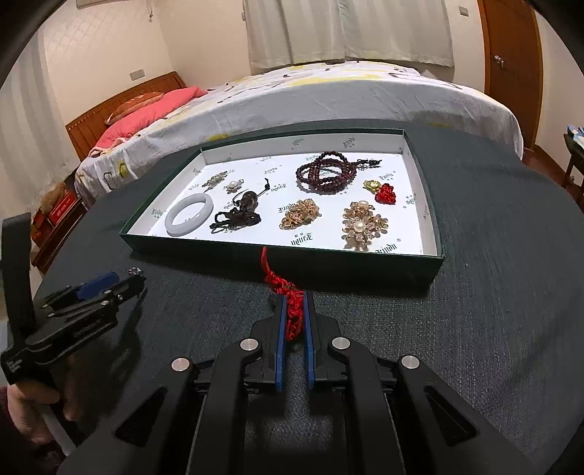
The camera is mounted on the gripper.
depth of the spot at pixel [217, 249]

Judging by eye, the spot at pixel [217, 249] is 0.165 metres from the camera.

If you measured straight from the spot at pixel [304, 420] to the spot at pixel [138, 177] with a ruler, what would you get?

The Euclidean distance from the spot at pixel [304, 420] to the spot at pixel [138, 177] measures 0.974 metres.

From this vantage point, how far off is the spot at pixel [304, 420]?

The spot at pixel [304, 420] appears at a camera distance of 0.100 metres.

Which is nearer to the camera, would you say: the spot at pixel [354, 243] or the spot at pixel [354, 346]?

Comparing the spot at pixel [354, 243] with the spot at pixel [354, 346], the nearer to the camera is the spot at pixel [354, 346].

